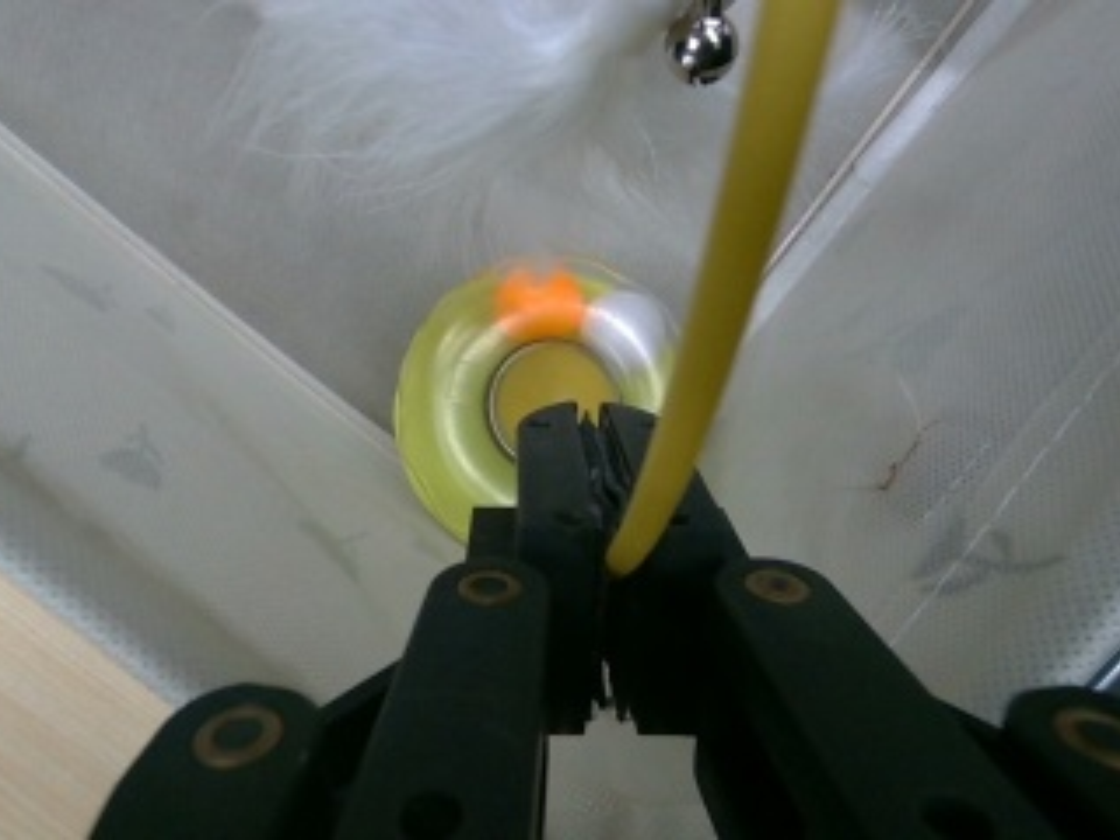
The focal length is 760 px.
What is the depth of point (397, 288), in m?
0.269
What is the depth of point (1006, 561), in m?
0.104
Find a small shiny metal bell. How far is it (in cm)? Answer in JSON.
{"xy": [698, 36], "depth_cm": 25.6}
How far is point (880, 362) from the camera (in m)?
0.174
